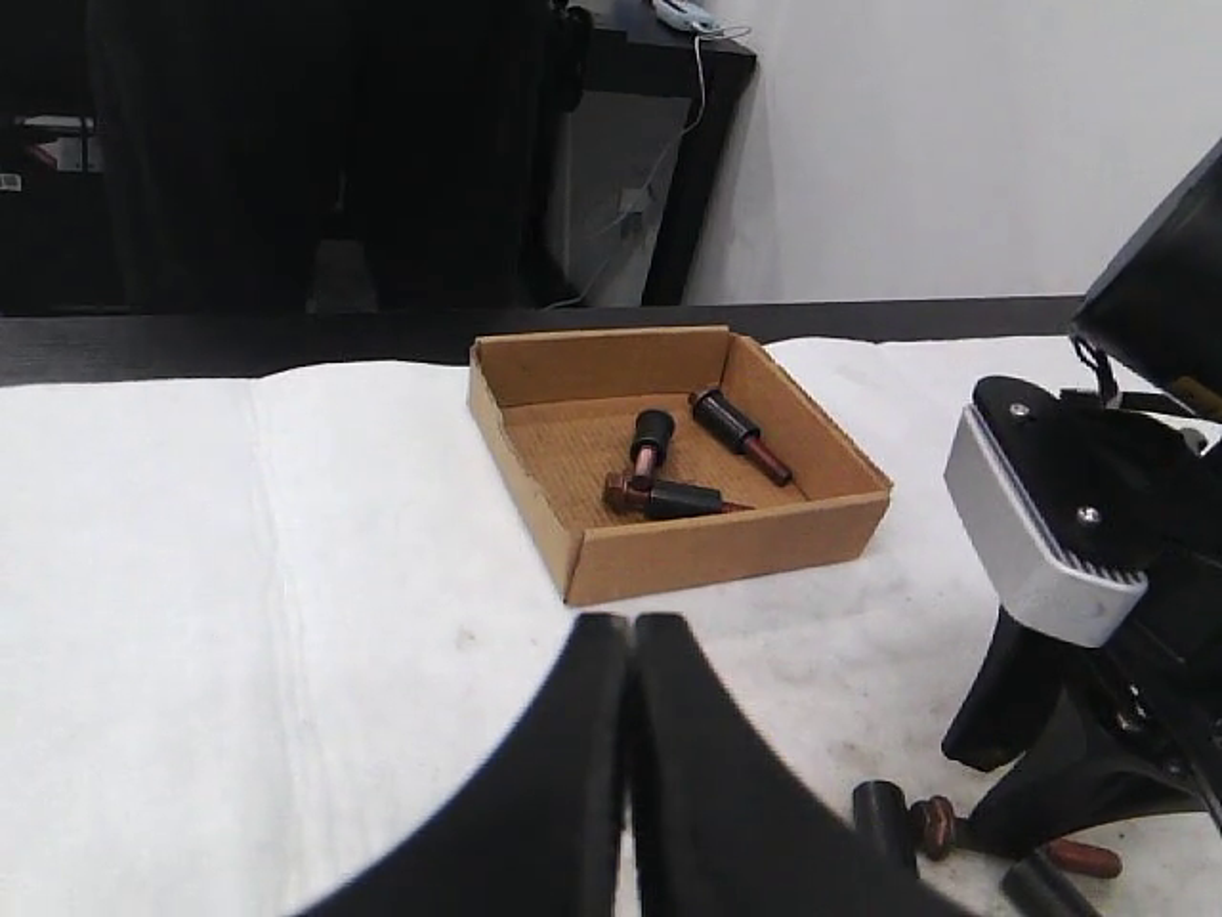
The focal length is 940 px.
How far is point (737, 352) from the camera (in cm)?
53.0
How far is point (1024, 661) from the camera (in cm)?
31.1
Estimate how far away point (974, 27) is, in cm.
102.4
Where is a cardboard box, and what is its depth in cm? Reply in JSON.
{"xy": [726, 545], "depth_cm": 39.5}
